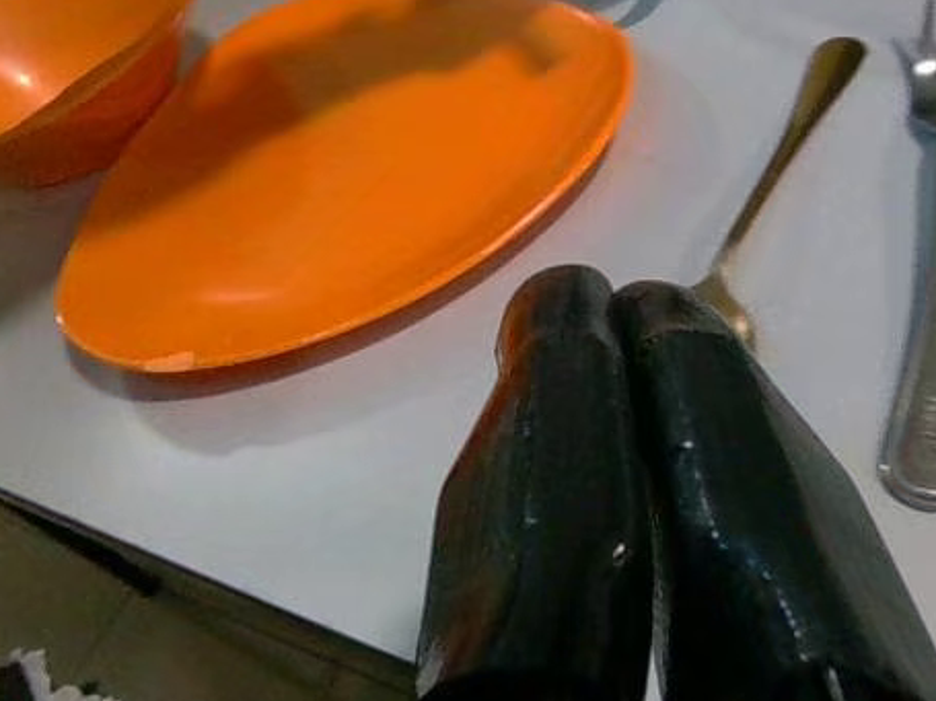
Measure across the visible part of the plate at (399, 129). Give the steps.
Actual size: about 22.8 cm
Edge pixels: (60, 289), (613, 29)
Size in pixels = sqrt((613 - 60)^2 + (289 - 29)^2) = 611 px
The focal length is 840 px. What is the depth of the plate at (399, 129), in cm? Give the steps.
Depth = focal length * actual size / size in pixels = 840 * 22.8 / 611 = 31.3 cm
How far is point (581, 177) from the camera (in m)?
0.291
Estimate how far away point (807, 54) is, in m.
0.302
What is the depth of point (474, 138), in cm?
31.4
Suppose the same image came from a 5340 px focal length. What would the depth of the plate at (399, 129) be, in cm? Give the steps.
Depth = focal length * actual size / size in pixels = 5340 * 22.8 / 611 = 199.3 cm
